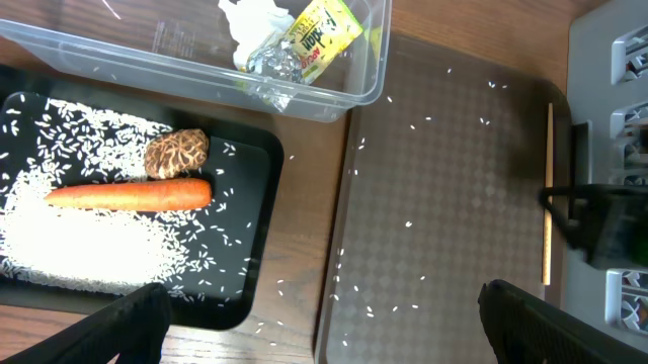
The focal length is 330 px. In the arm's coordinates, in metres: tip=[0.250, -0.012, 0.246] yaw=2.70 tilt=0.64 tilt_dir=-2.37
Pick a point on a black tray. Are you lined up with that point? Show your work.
Black tray: at (254, 254)
Where the gripper would land if lowered vertically: (265, 248)
Offset right in the picture: about -0.010 m
Offset up in the picture: about -0.006 m
Picture right, in the arm's axes = (cos(yaw), sin(yaw)) = (cos(2.70), sin(2.70)) = (-0.904, 0.427)
Picture up, in the arm's axes = (-sin(yaw), cos(yaw)) = (-0.427, -0.904)
Move = offset right * picture right + offset up * picture up = -0.010 * (-0.904, 0.427) + (-0.006) * (-0.427, -0.904) = (0.012, 0.001) m
New position = tip + move = (0.250, -0.012) + (0.012, 0.001) = (0.262, -0.011) m
Distance to move = sqrt(0.012^2 + 0.001^2) = 0.012 m
Lined up (within 0.02 m)? 0.012 < 0.02, so yes
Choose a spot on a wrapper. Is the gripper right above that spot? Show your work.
Wrapper: at (265, 51)
Where the gripper would land if lowered vertically: (265, 248)
Offset right in the picture: about -0.008 m
Offset up in the picture: about 0.189 m
Picture right, in the arm's axes = (cos(yaw), sin(yaw)) = (cos(2.70), sin(2.70)) = (-0.904, 0.427)
Picture up, in the arm's axes = (-sin(yaw), cos(yaw)) = (-0.427, -0.904)
Move = offset right * picture right + offset up * picture up = -0.008 * (-0.904, 0.427) + 0.189 * (-0.427, -0.904) = (-0.073, -0.174) m
New position = tip + move = (0.250, -0.012) + (-0.073, -0.174) = (0.177, -0.186) m
Distance to move = sqrt((-0.073)^2 + (-0.174)^2) = 0.189 m
Lined up (within 0.02 m)? 0.189 >= 0.02, so no
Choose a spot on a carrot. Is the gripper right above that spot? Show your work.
Carrot: at (133, 195)
Where the gripper would land if lowered vertically: (265, 248)
Offset right in the picture: about -0.120 m
Offset up in the picture: about 0.048 m
Picture right, in the arm's axes = (cos(yaw), sin(yaw)) = (cos(2.70), sin(2.70)) = (-0.904, 0.427)
Picture up, in the arm's axes = (-sin(yaw), cos(yaw)) = (-0.427, -0.904)
Move = offset right * picture right + offset up * picture up = -0.120 * (-0.904, 0.427) + 0.048 * (-0.427, -0.904) = (0.088, -0.095) m
New position = tip + move = (0.250, -0.012) + (0.088, -0.095) = (0.338, -0.107) m
Distance to move = sqrt(0.088^2 + (-0.095)^2) = 0.129 m
Lined up (within 0.02 m)? 0.129 >= 0.02, so no
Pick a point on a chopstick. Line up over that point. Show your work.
Chopstick: at (549, 172)
Where the gripper would land if lowered vertically: (265, 248)
Offset right in the picture: about 0.359 m
Offset up in the picture: about 0.093 m
Picture right, in the arm's axes = (cos(yaw), sin(yaw)) = (cos(2.70), sin(2.70)) = (-0.904, 0.427)
Picture up, in the arm's axes = (-sin(yaw), cos(yaw)) = (-0.427, -0.904)
Move = offset right * picture right + offset up * picture up = 0.359 * (-0.904, 0.427) + 0.093 * (-0.427, -0.904) = (-0.364, 0.069) m
New position = tip + move = (0.250, -0.012) + (-0.364, 0.069) = (-0.114, 0.057) m
Distance to move = sqrt((-0.364)^2 + 0.069^2) = 0.370 m
Already lined up (within 0.02 m)? 0.370 >= 0.02, so no
